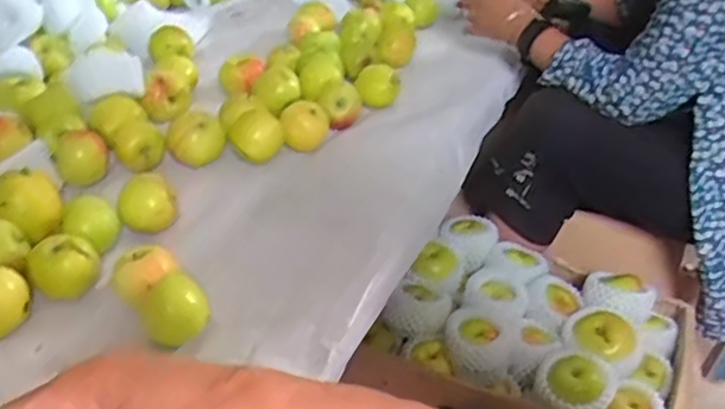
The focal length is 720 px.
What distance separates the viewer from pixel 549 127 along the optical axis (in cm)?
94.3

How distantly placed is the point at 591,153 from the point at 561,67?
0.394 feet

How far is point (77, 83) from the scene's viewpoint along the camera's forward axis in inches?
35.09

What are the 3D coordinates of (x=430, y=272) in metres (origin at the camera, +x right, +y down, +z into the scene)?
(0.088, 0.088, 0.928)

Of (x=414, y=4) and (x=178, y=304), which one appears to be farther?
(x=414, y=4)

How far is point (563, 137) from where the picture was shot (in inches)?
37.13

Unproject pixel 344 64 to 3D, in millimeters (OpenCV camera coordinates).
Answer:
(-27, -202, 1039)

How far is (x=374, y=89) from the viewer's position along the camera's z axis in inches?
39.59

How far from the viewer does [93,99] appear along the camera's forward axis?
0.901 m

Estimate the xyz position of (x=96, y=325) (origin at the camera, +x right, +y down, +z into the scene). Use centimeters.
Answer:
(-25.2, 11.4, 68.0)

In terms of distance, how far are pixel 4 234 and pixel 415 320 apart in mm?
463

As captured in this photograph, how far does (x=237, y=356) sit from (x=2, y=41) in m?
0.600

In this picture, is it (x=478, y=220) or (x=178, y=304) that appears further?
(x=478, y=220)

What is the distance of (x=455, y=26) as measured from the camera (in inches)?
43.74

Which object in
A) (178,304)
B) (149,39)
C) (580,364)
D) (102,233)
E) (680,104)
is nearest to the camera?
(178,304)

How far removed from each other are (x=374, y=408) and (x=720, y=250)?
2.487 feet

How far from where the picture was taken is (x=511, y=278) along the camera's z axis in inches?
36.09

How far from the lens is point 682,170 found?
92.8 cm

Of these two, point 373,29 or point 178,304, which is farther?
point 373,29

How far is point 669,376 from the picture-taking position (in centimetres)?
82.9

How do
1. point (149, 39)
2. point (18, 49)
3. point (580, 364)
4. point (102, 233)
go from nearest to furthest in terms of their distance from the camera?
point (102, 233) → point (580, 364) → point (18, 49) → point (149, 39)

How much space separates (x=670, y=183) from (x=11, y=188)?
2.611ft

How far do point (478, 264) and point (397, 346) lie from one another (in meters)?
0.149
